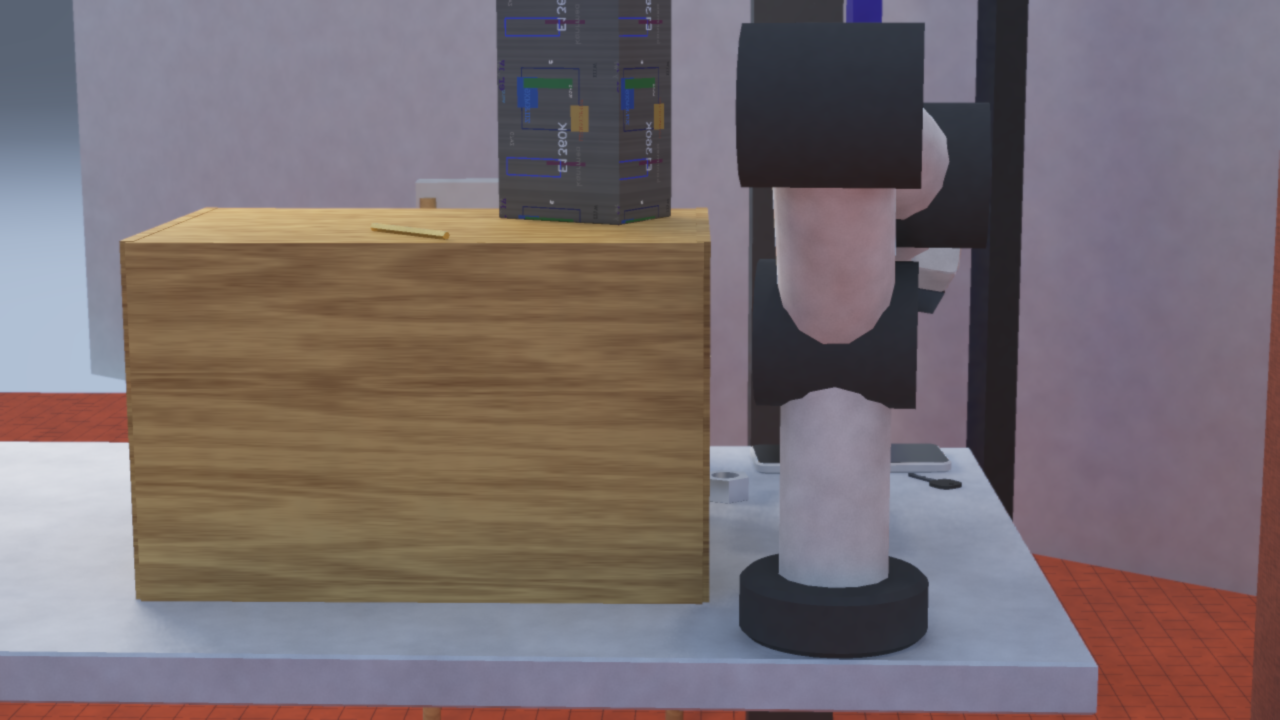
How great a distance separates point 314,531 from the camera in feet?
3.924

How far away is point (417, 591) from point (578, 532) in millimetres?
104

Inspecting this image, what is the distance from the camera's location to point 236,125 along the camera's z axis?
5747 mm

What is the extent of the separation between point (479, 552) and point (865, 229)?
333 mm

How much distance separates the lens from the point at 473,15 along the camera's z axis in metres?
5.075

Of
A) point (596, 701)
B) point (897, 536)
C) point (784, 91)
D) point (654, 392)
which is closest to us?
point (784, 91)

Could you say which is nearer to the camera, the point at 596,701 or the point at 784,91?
the point at 784,91

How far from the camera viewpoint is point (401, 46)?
5.261 m

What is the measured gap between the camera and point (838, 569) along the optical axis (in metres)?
1.106

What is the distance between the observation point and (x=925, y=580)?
1130 mm

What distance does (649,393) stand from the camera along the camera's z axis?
117.7 cm

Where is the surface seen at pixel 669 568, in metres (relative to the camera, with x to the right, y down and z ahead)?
(0.018, 0.125, 1.195)

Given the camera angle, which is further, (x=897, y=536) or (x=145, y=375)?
(x=897, y=536)

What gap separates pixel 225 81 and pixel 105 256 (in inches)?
33.04

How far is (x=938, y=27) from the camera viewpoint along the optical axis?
4199 mm

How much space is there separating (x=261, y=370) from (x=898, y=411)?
330.9 centimetres

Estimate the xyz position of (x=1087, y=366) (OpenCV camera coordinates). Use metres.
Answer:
(0.915, 0.013, 4.076)
